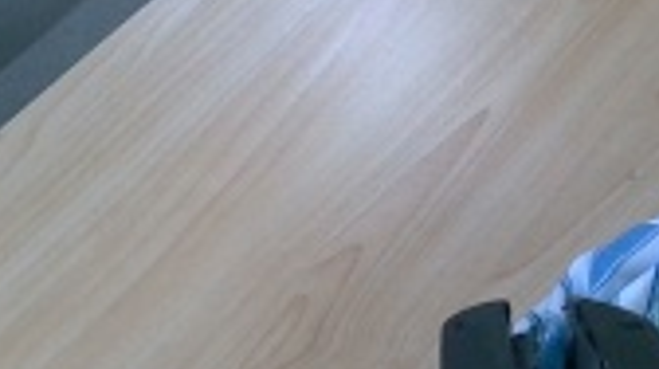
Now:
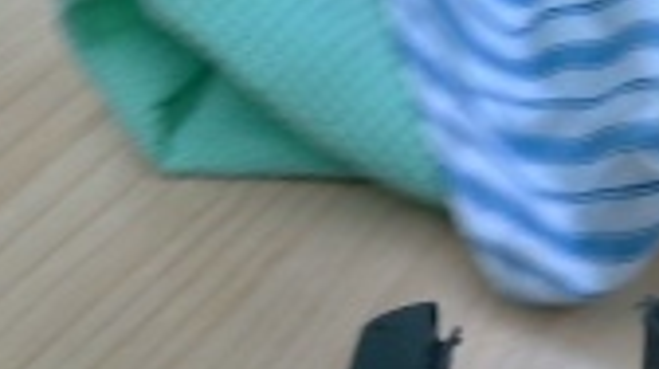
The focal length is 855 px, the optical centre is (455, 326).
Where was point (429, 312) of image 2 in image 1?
on the gripper
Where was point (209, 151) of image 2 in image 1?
out of view
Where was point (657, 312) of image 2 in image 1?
on the gripper
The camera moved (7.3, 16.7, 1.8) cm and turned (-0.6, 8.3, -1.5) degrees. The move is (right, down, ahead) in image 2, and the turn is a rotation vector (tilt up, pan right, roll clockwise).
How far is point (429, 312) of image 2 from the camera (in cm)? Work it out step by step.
Same point in image 1: it moves with the camera, so can't triangulate
Estimated depth ~ 9.8 cm
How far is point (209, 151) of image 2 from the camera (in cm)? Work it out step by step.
Same point in image 1: out of view, so can't triangulate
Estimated depth ~ 16.5 cm
